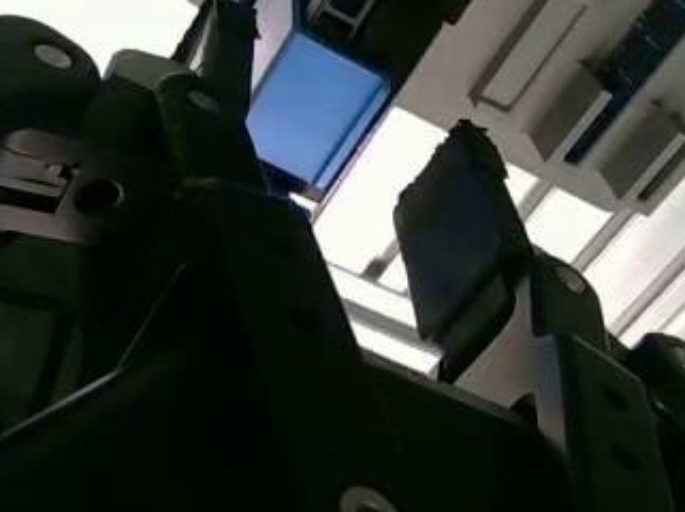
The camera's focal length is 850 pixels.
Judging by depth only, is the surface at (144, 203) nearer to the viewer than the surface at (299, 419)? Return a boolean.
False
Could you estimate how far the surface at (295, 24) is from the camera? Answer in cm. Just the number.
15.0
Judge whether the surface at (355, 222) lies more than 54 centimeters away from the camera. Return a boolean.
False
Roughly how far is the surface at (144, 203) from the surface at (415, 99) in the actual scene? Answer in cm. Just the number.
23.4
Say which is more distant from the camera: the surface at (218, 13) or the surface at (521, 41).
surface at (521, 41)
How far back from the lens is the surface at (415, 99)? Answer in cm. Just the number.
32.4
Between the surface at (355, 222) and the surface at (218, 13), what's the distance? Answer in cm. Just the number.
22.7
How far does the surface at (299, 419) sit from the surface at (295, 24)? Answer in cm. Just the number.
9.6
